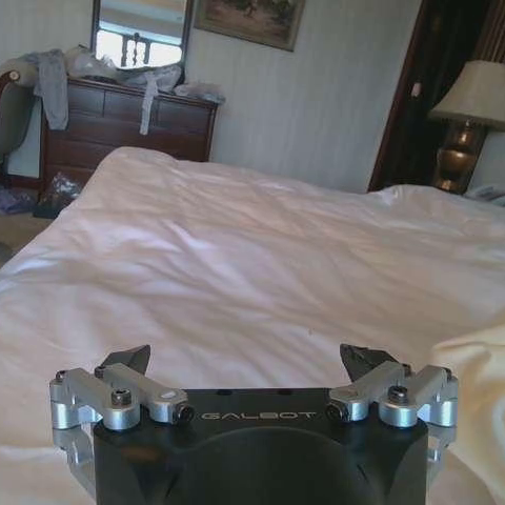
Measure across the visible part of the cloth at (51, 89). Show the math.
True size ≈ 20.6 cm
Edge pixels: (36, 95), (67, 83)
Apparent size = √((67 - 36)² + (95 - 83)²) = 33 px
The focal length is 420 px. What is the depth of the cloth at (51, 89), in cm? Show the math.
Depth = focal length · true size / apparent size = 420 · 20.6 / 33 = 262.2 cm
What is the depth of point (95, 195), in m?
0.803
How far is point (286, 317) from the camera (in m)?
0.450
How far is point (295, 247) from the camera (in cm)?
64.7
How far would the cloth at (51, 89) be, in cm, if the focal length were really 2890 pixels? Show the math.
Depth = focal length · true size / apparent size = 2890 · 20.6 / 33 = 1804.1 cm
